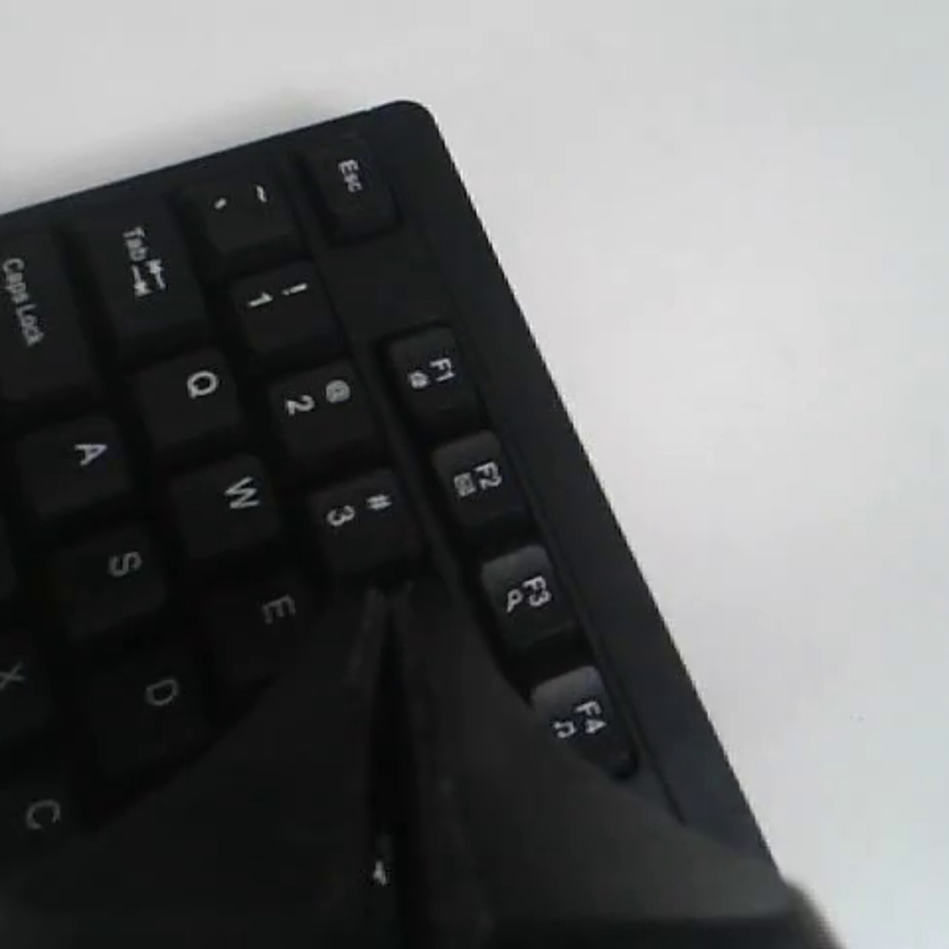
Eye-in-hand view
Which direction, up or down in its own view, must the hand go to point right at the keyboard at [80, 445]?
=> Up
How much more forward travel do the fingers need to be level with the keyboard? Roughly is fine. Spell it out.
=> Four centimetres
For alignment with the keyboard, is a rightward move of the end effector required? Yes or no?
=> No
